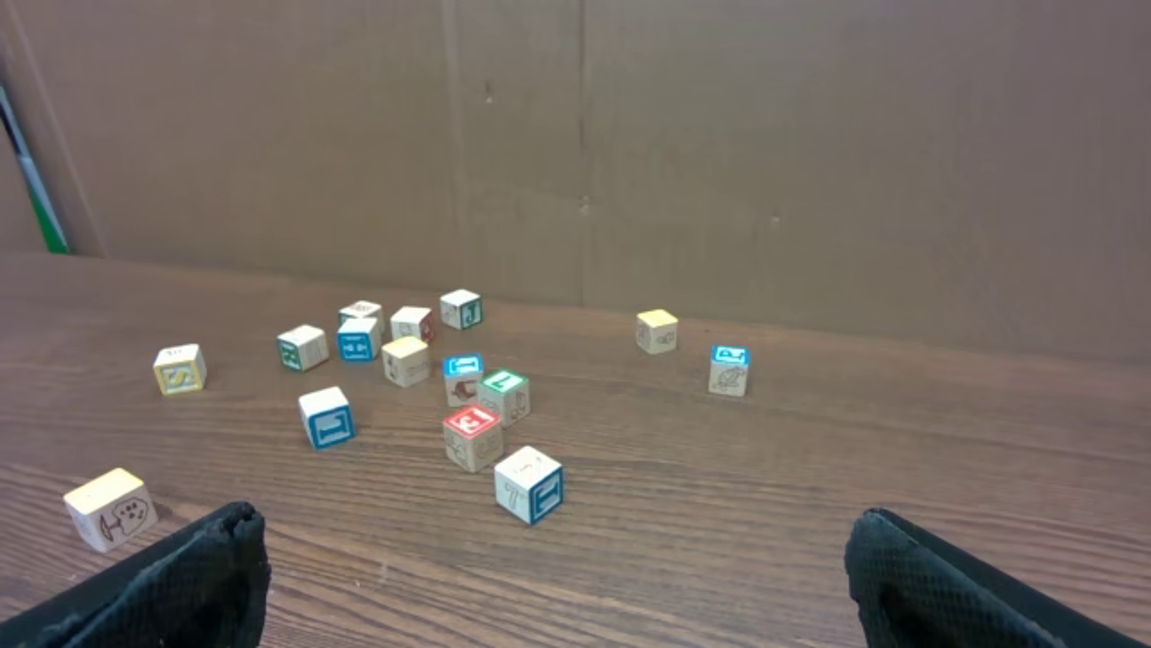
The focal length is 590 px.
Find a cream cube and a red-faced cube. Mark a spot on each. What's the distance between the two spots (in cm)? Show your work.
Cream cube: pixel (527, 485), depth ≈ 34.2 cm
Red-faced cube: pixel (472, 432), depth ≈ 39.0 cm
Gap in the image plane ≈ 4.6 cm
Depth gap = 39.0 − 34.2 = 4.8 cm
Total distance = √(gap in the image plane² + depth gap²) = √(4.6² + 4.8²) = 6.6 cm
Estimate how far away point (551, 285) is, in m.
0.664
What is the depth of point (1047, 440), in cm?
42.2
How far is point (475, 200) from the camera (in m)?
0.650
